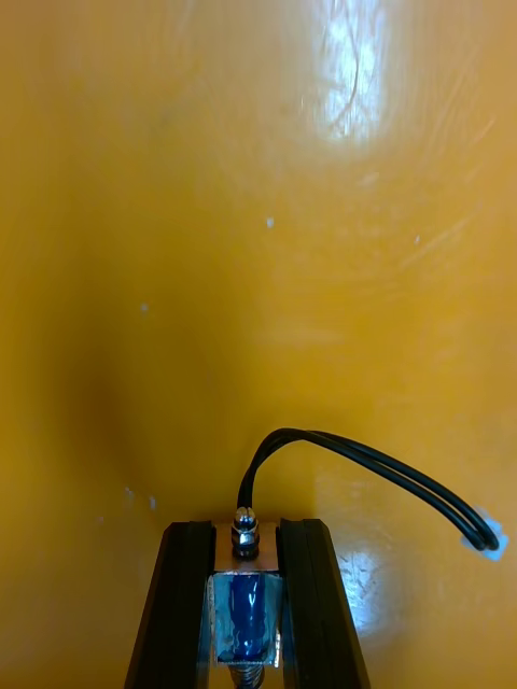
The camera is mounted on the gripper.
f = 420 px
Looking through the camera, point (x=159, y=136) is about 7.8 cm away.
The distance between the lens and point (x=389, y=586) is 11.3 cm.
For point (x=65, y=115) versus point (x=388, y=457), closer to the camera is point (x=65, y=115).
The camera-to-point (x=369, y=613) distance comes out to 11.5 cm.
